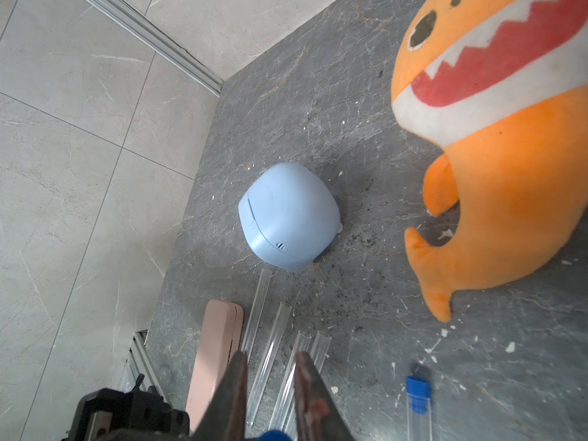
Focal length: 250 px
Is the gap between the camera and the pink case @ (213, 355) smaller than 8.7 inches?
No.

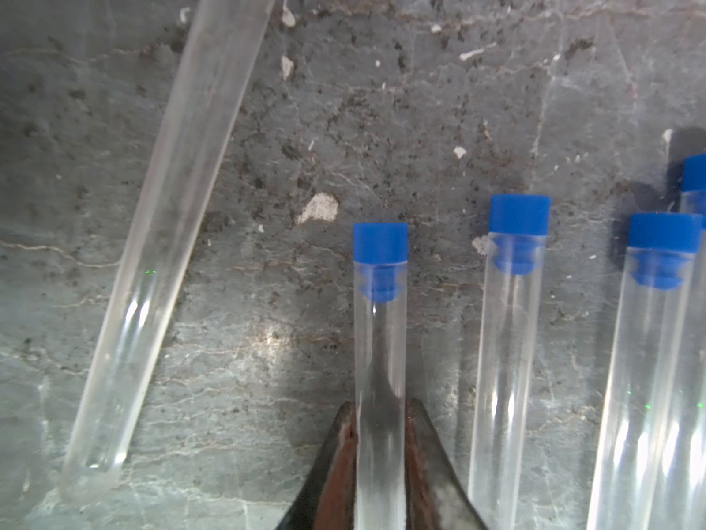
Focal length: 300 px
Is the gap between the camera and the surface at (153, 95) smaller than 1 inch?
No.

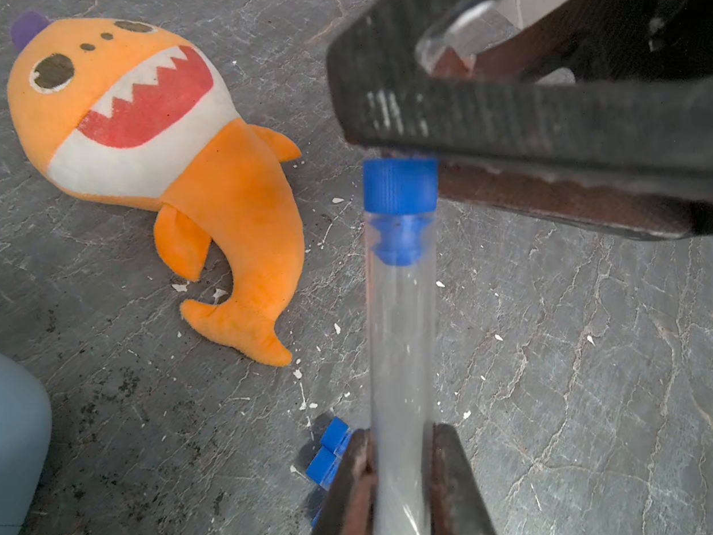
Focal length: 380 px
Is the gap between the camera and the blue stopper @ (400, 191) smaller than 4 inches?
Yes.

